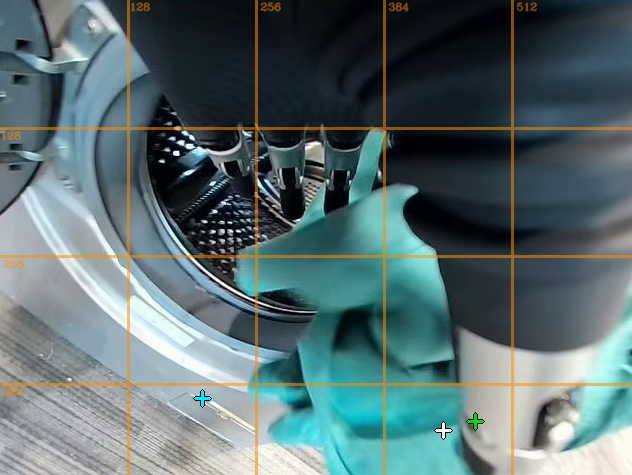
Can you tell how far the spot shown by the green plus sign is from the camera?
The spot shown by the green plus sign sits about 81 mm away.
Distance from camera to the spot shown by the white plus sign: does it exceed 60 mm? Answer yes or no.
Yes
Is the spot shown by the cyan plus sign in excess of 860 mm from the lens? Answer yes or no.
No
